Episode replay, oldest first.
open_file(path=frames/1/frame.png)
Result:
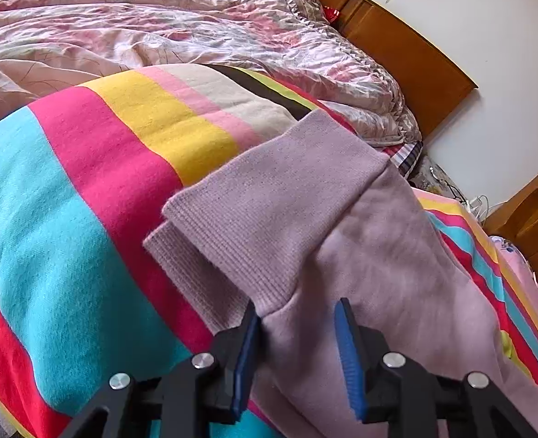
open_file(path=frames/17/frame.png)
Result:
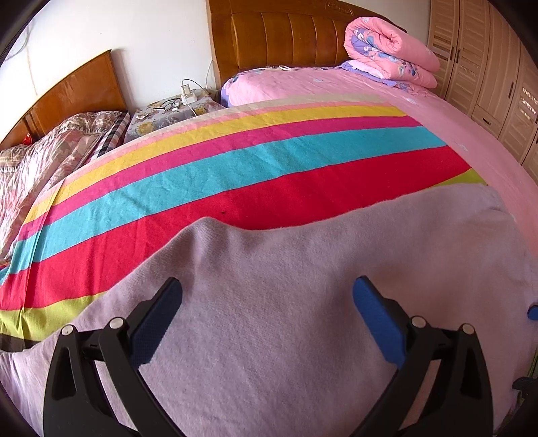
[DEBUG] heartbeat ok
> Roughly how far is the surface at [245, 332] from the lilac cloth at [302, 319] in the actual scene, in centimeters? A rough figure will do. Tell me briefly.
It's about 3 cm.
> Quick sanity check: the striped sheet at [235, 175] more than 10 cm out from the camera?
Yes
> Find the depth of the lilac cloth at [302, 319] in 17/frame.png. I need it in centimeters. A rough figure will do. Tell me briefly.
The depth is 11 cm.
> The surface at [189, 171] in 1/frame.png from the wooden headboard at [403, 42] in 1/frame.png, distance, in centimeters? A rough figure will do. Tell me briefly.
Estimated: 150 cm.
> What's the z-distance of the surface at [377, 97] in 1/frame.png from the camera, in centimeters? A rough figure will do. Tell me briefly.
It's roughly 98 cm from the lens.
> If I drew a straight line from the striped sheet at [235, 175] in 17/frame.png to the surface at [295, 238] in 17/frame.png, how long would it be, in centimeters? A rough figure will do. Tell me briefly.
Straight line: 9 cm.
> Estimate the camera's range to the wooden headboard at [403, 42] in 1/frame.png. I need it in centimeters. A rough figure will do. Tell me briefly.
Estimated at 112 cm.
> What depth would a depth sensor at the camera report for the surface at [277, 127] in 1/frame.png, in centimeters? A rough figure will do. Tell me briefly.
It's 19 cm away.
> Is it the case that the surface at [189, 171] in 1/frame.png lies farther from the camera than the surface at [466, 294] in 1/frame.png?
No
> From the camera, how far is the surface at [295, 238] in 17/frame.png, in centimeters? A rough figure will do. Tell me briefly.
It's 14 cm away.
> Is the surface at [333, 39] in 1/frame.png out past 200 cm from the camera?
No
